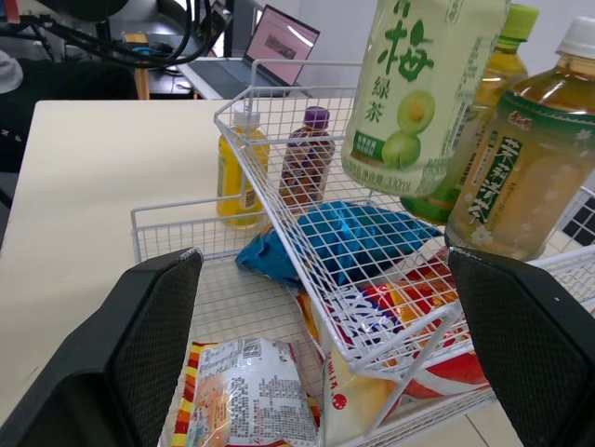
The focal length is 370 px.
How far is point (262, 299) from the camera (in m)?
0.38
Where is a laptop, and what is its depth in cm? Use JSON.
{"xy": [282, 37], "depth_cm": 120.0}
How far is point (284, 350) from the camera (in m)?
0.30
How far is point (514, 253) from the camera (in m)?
0.22
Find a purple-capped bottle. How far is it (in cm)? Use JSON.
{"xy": [307, 162], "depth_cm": 43.0}
